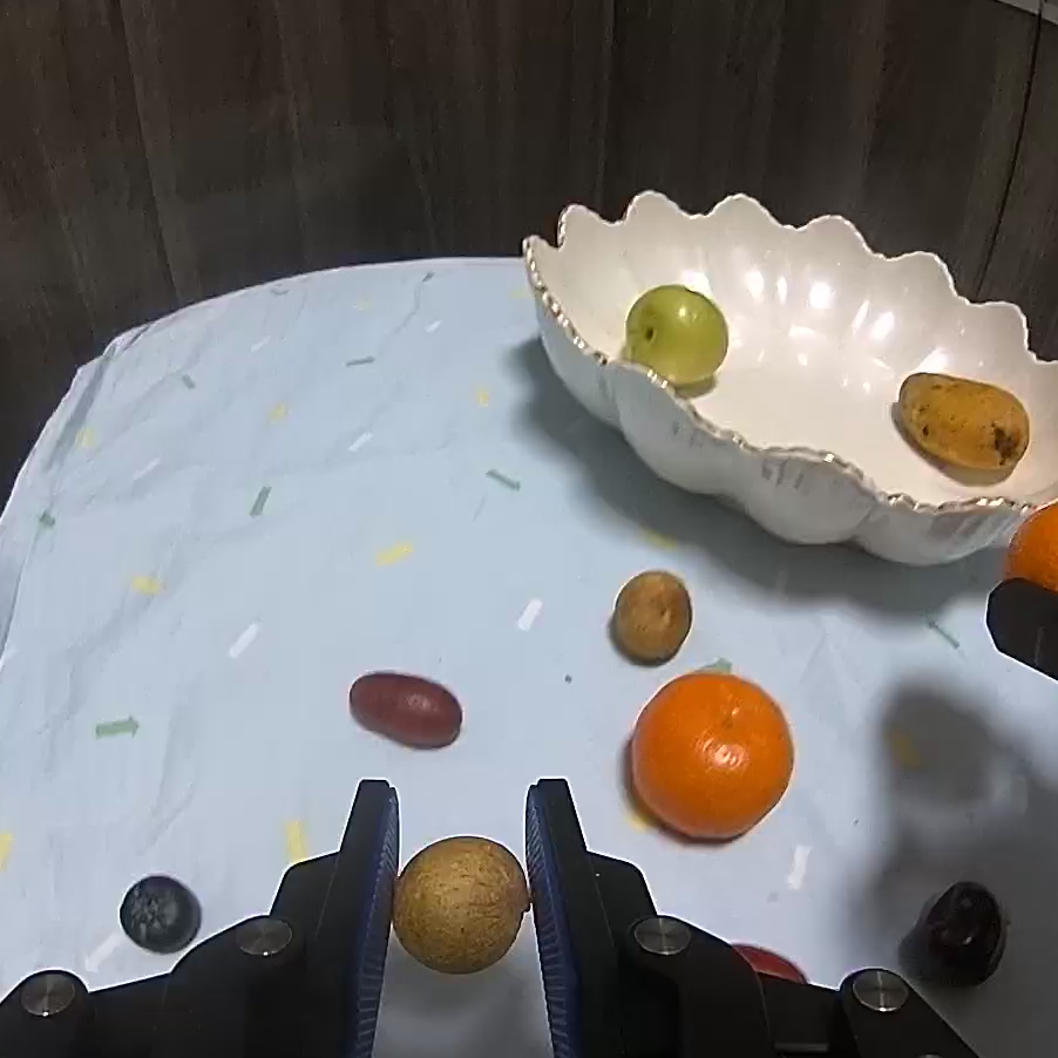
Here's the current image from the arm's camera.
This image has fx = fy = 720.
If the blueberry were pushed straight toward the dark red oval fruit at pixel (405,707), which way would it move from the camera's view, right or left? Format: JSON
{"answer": "right"}
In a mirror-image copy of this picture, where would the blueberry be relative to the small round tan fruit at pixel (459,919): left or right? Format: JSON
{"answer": "right"}
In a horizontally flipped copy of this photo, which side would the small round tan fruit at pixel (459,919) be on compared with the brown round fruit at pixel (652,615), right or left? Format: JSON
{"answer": "right"}
